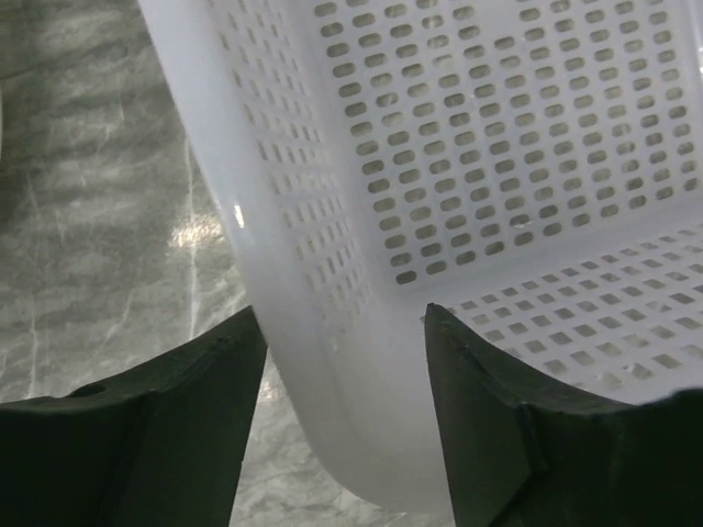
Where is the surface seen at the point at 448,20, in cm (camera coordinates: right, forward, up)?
(4.3, 20.9, 11.8)

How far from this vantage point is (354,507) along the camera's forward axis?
233mm

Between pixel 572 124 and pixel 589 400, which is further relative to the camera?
pixel 572 124

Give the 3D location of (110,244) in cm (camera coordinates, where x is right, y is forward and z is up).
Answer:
(-12.2, 21.0, 0.8)

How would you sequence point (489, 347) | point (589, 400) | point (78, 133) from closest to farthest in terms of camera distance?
point (589, 400) < point (489, 347) < point (78, 133)

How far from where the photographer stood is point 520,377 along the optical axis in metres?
0.08

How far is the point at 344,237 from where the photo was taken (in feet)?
0.61

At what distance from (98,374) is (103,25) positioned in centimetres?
16.8

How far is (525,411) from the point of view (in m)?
0.06

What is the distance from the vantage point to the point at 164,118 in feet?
0.67

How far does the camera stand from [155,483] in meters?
0.07

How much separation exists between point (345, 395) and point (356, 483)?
2.3 centimetres

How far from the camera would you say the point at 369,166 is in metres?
0.21

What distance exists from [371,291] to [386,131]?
79 millimetres

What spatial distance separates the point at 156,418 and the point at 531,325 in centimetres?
14.9

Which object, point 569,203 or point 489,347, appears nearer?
point 489,347

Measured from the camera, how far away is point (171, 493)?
7.6 cm
